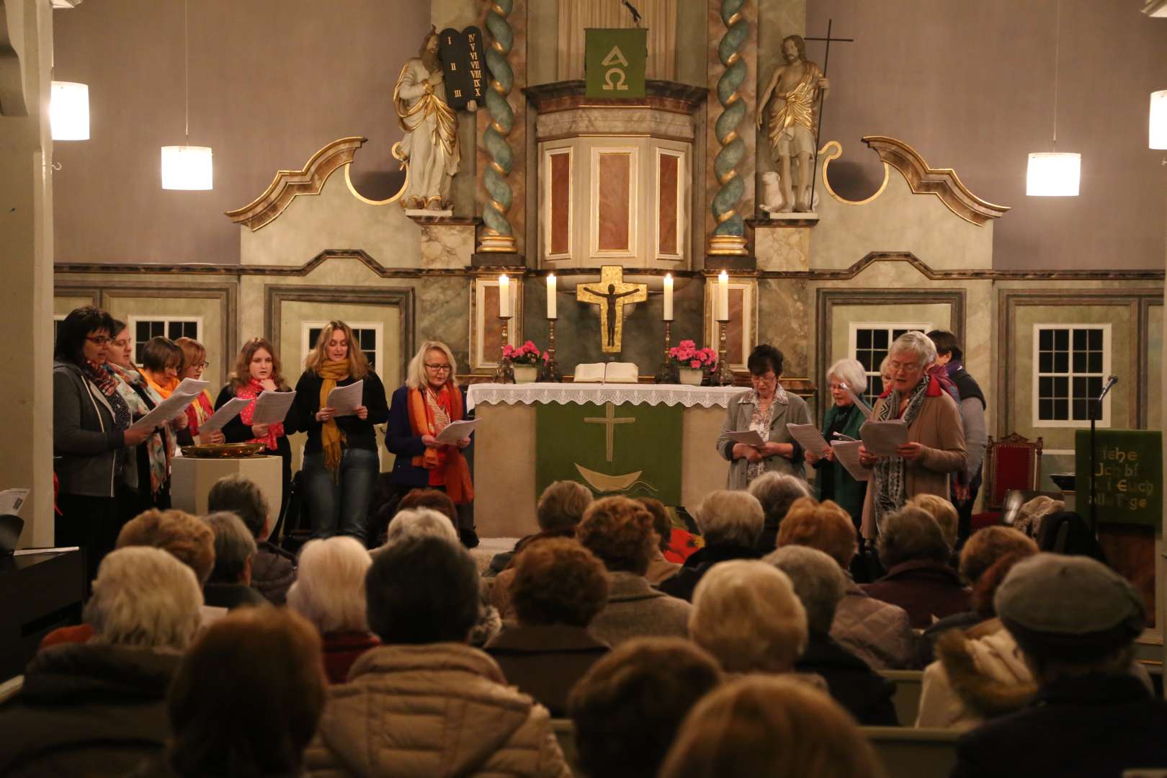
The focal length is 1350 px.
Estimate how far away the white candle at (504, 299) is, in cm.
1123.4
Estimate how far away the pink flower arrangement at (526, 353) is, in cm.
1141.4
